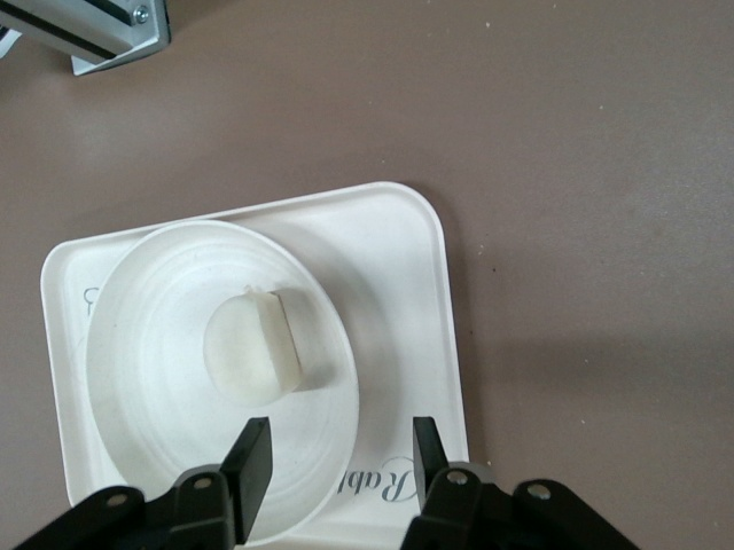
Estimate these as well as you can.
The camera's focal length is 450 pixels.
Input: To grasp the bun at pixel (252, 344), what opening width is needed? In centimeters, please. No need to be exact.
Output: Just about 5 cm.
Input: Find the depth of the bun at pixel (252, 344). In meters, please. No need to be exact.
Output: Close to 0.24 m.
